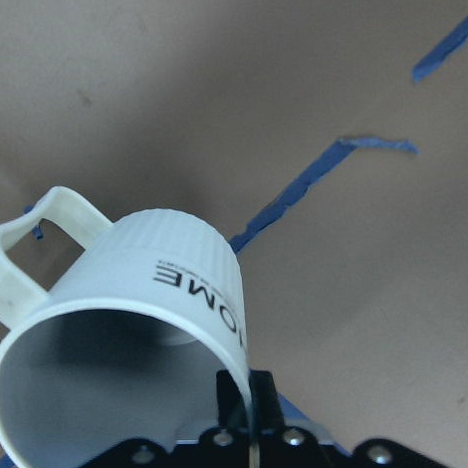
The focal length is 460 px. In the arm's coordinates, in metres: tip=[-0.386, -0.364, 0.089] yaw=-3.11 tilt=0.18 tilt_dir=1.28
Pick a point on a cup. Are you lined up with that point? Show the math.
Cup: pixel (108, 358)
Where the gripper would land: (240, 288)
Gap right in the picture ≈ -0.059 m
Gap up in the picture ≈ -0.009 m
Picture right, in the arm's axes = (cos(yaw), sin(yaw)) = (cos(-3.11), sin(-3.11)) = (-1.000, -0.032)
Picture up, in the arm's axes = (-sin(yaw), cos(yaw)) = (0.032, -1.000)
Move = gap right · picture right + gap up · picture up = -0.059 · (-1.000, -0.032) + (-0.009) · (0.032, -1.000) = (0.059, 0.011) m
New position = tip + move = (-0.386, -0.364) + (0.059, 0.011) = (-0.327, -0.353) m
Length of the move = √(0.059² + 0.011²) = 0.060 m
Lined up (within 0.02 m)? 0.060 ≥ 0.02, so no
